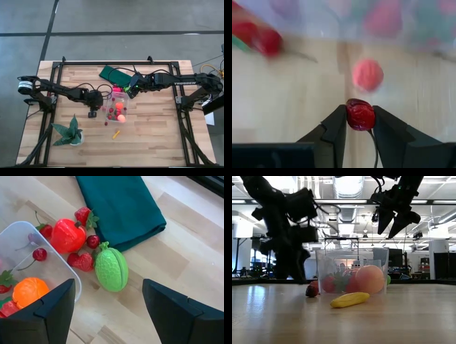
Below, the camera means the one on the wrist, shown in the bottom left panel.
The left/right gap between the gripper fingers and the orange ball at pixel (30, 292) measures 4.4 inches left.
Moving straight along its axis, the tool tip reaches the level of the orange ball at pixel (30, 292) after 3.7 inches.
